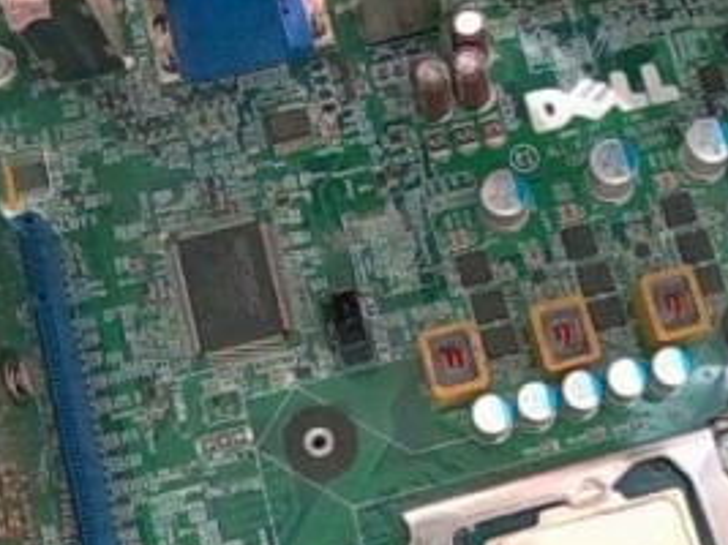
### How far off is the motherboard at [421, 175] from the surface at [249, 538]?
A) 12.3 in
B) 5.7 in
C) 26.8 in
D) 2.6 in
D) 2.6 in

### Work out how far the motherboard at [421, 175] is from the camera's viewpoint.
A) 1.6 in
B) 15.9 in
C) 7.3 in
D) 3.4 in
C) 7.3 in

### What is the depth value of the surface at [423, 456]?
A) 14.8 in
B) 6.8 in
B) 6.8 in

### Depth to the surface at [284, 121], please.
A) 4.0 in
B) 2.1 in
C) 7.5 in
C) 7.5 in

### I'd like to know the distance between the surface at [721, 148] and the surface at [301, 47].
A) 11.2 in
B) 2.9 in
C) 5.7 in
B) 2.9 in

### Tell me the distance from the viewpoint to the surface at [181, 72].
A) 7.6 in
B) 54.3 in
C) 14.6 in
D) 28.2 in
A) 7.6 in

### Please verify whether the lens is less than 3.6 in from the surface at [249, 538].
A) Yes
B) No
B) No

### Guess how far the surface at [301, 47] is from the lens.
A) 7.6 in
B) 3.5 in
A) 7.6 in

